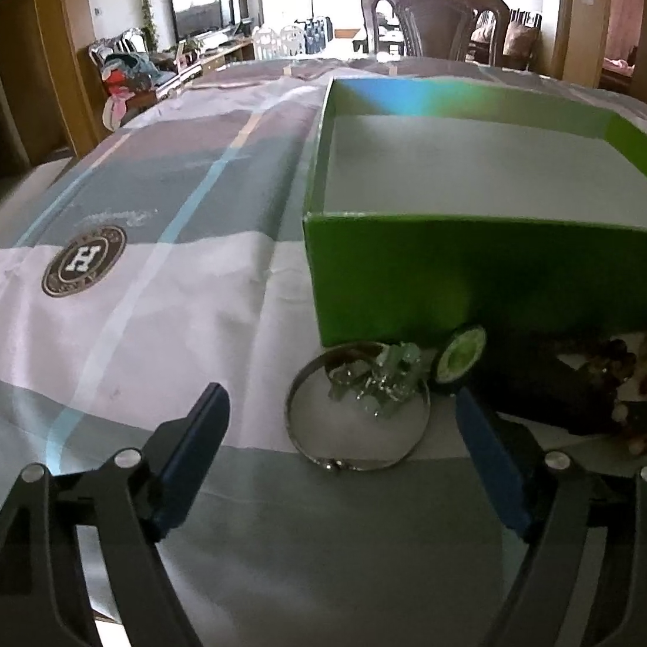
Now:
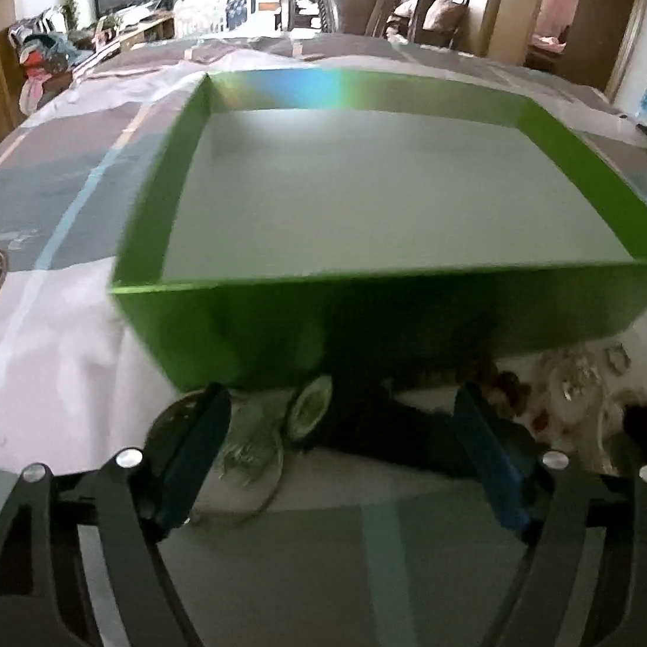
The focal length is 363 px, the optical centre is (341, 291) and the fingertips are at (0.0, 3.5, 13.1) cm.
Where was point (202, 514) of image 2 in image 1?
[344, 462]
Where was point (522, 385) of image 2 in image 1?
[629, 354]
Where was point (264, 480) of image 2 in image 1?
[409, 429]
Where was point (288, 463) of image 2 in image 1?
[434, 412]
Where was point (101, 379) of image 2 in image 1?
[238, 335]
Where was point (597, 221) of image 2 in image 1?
out of view
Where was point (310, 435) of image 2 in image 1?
[462, 379]
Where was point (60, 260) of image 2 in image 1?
[188, 235]
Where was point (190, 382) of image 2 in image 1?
[336, 337]
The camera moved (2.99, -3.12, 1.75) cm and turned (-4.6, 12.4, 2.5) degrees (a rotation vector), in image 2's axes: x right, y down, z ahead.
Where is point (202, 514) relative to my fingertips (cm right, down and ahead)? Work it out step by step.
Same point in image 1: (344, 462)
Lens distortion: too large to triangulate
Depth by eye ≈ 11.6 cm
Right of the camera ≈ -5.5 cm
Down from the camera ≈ 8.9 cm
Offset = (right, down, depth) − fingertips = (-5.5, 8.9, 11.6) − (0.0, 3.5, 13.1) = (-5.5, 5.4, -1.5) cm
Would closing now pinch that exact spot? no
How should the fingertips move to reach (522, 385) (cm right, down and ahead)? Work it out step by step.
Same point in image 1: (629, 354)
Lens distortion: large, but it has little effect on this depth
Corrected for the turn = (629, 354) rotated by (4.6, -12.4, -2.5) degrees = (518, 309)
Parallax in y = 309 − 385 = -76 px
Pixels from centre = 309 − 291 = 18 px
Depth = (focal length × move down − pixels from centre × move ahead) ÷ parallax = (363 × (-3.12) − 18 × 1.75) ÷ (-76) = (-1132.56 − 31.5) ÷ (-76) = -1164.06 ÷ (-76) = 15.3 cm
Right of the camera ≈ 8.6 cm
Down from the camera ≈ 4.5 cm
Offset = (right, down, depth) − fingertips = (8.6, 4.5, 15.3) − (0.0, 3.5, 13.1) = (8.6, 1.0, 2.2) cm
Would closing now pinch that exact spot? no
